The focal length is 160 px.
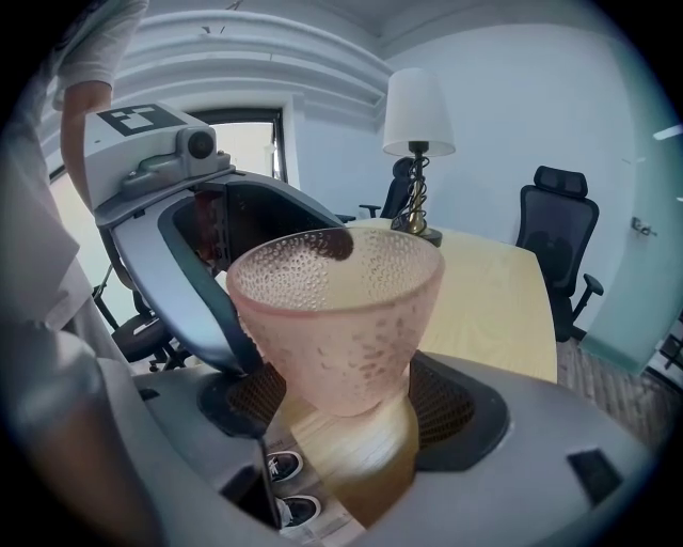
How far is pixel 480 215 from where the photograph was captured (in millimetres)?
1021

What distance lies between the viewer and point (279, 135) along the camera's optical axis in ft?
3.940

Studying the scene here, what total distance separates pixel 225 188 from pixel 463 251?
1.348 ft

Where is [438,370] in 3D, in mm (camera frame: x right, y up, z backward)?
(41, -42, -57)

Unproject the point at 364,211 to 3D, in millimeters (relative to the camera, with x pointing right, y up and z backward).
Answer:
(250, 698, -1757)

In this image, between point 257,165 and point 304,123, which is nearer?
point 304,123

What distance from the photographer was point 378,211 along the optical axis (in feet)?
5.505

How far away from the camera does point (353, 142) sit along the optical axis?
141.6cm

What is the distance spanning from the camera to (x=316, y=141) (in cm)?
120.8

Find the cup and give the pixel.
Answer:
(335,319)

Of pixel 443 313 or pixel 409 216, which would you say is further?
pixel 409 216

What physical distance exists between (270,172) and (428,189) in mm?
1553

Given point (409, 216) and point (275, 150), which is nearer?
point (409, 216)

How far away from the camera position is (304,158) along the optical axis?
1.197 meters

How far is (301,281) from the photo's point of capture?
9.4 centimetres

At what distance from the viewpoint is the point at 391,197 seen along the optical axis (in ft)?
3.270

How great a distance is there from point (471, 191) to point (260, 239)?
155.5 centimetres

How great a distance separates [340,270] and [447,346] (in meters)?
0.116
